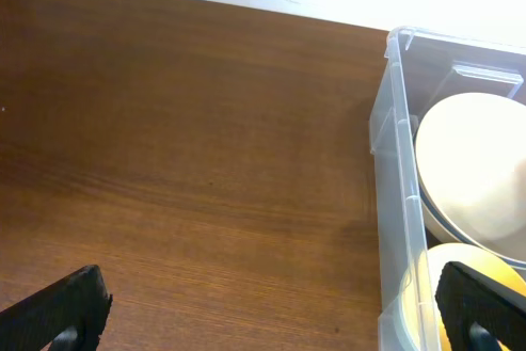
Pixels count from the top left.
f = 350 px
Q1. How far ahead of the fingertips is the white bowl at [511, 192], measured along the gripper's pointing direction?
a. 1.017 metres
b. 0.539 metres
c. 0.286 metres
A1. c.

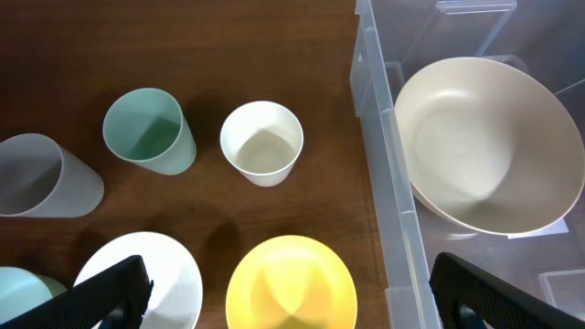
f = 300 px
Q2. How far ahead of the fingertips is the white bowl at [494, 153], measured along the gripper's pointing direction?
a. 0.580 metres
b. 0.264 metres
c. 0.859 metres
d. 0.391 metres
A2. b.

